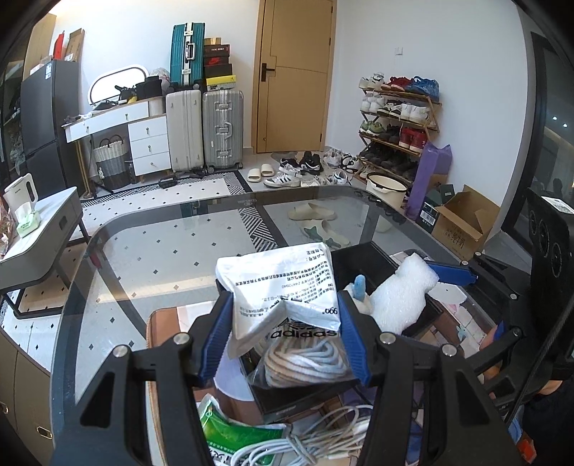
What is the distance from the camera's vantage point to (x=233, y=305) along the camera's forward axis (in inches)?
4.39

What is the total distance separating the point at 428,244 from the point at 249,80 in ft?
7.62

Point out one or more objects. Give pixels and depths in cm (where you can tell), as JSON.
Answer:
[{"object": "glass table", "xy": [161, 244]}, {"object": "white printed mailer bag", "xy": [283, 287], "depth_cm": 12.7}, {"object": "adidas-marked wrapper", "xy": [303, 334], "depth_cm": 13.5}]

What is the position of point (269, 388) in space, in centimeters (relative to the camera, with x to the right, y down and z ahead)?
(-1.0, 9.4, 11.5)

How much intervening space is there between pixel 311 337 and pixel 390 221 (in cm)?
40.4

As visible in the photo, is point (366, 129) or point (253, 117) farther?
point (253, 117)

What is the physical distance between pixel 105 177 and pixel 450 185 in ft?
9.33

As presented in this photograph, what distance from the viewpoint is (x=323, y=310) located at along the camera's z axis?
11.1 centimetres

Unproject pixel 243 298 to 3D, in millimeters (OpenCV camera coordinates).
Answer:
(-25, 35, 123)

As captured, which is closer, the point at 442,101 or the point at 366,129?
the point at 442,101

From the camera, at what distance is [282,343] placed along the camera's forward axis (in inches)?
5.11

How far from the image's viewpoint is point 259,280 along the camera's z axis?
0.13m

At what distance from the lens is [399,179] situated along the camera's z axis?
1.42 meters

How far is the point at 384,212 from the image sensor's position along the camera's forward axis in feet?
1.63

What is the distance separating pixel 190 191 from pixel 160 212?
120.2 cm

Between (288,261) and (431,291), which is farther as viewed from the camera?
(431,291)

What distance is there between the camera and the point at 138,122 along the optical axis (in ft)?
4.33

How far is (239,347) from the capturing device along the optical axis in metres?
0.11
